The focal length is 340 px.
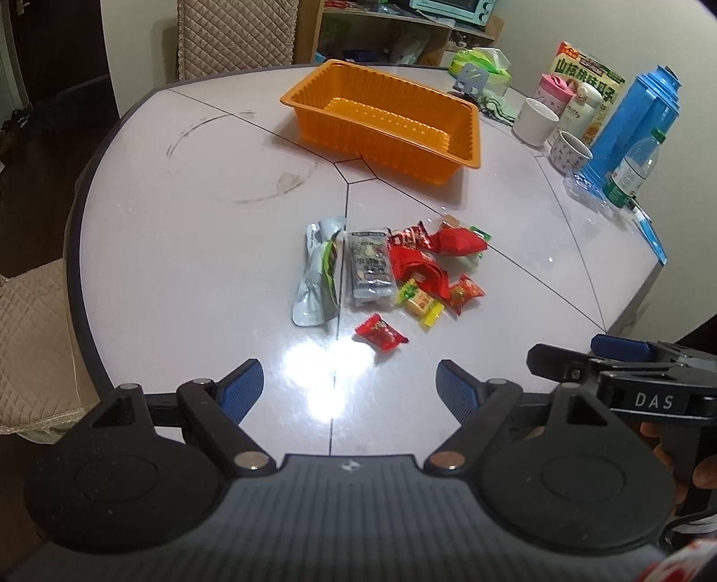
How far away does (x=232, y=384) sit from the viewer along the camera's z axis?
0.105 meters

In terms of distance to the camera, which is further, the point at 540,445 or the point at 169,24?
the point at 169,24

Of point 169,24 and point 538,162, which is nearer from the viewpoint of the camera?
point 538,162

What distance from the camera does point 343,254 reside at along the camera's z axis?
0.353 meters

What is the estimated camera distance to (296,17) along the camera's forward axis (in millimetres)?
911

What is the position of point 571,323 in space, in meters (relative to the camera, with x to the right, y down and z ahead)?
(0.289, 0.053, 0.365)

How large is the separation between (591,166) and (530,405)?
30.10 inches

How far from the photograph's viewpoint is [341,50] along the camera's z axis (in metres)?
1.256

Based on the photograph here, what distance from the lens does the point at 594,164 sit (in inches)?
22.35

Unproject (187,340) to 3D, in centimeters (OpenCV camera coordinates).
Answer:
(-14.5, 5.1, 27.1)

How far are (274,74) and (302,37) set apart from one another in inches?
23.82

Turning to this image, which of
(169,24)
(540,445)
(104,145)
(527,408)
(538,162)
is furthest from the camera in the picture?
(169,24)

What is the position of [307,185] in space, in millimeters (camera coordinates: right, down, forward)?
(-52, -121, 399)

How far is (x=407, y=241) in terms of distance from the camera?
0.360m

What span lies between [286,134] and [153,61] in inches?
44.73

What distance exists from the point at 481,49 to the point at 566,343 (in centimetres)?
74.1

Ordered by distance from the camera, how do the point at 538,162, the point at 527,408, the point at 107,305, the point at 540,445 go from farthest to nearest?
the point at 538,162, the point at 107,305, the point at 527,408, the point at 540,445

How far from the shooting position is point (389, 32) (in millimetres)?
1290

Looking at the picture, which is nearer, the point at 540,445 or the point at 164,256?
the point at 540,445

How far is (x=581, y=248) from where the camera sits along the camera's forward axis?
1.485 ft

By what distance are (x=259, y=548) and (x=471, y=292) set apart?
0.330 metres

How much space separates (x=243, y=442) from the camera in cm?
6.5

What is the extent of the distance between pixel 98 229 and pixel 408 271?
14.18 inches
